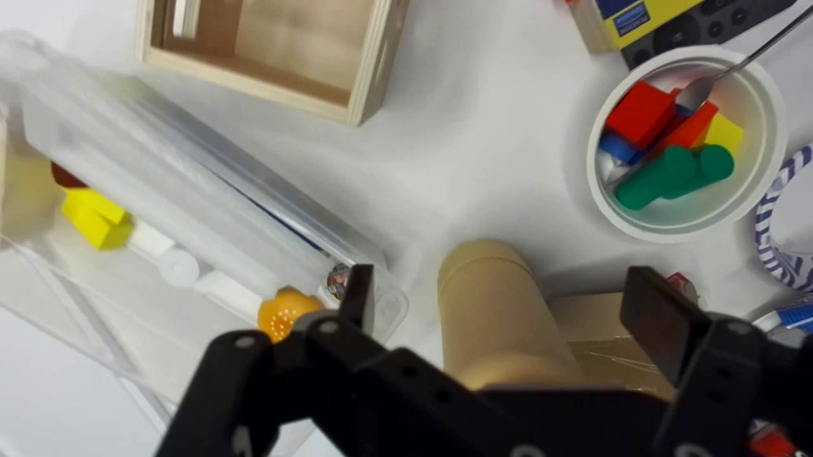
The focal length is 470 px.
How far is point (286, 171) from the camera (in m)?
0.449
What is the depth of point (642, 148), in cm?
38.2
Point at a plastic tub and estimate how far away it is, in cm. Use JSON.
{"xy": [216, 208], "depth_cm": 33.9}
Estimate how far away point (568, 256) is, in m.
0.464
